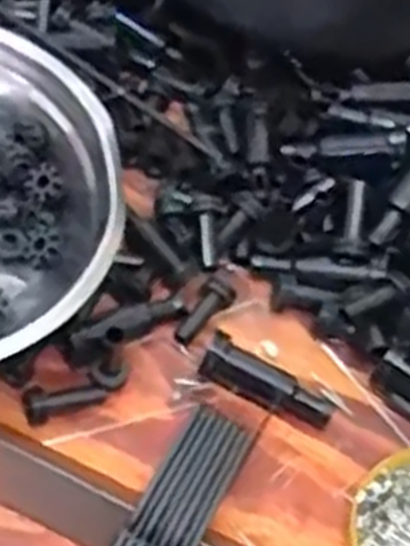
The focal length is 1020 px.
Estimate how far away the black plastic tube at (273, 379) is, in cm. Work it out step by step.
Edge pixels: (205, 350), (325, 426)
Real size ~ 6.7 cm
Size in pixels = sqrt((325 - 205)**2 + (426 - 350)**2) = 142 px
Depth = focal length * real size / size in pixels = 1020 * 6.7 / 142 = 48.1 cm
